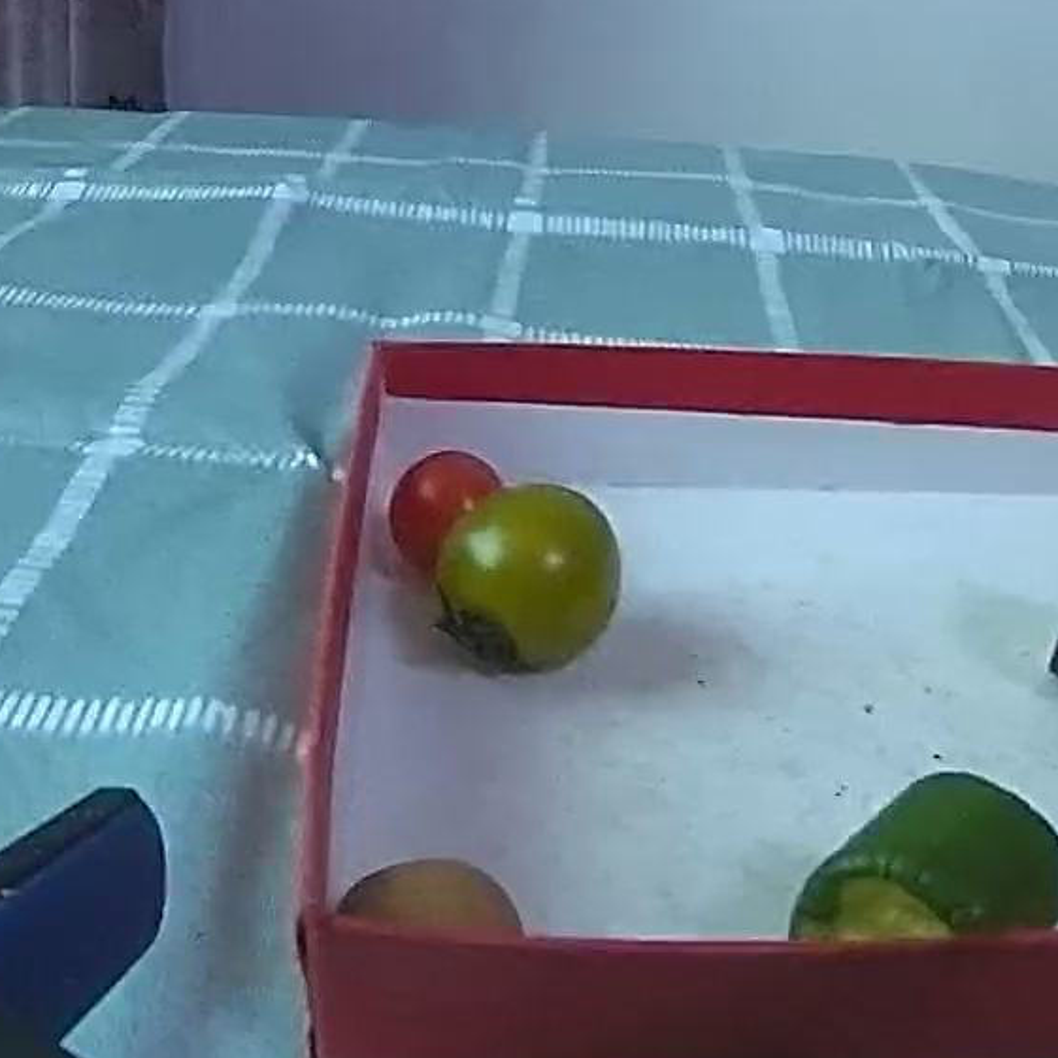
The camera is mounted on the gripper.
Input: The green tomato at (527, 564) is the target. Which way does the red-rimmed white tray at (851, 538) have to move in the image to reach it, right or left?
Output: Left.
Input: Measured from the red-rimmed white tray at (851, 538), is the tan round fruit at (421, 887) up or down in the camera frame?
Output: Down.
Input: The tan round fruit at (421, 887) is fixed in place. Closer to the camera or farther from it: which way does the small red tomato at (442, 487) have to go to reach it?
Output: Closer.
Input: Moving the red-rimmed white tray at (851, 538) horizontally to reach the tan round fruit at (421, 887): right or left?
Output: Left.
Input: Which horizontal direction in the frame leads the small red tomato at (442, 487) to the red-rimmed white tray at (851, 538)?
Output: Right.
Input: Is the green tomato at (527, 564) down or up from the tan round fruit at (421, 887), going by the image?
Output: Up.
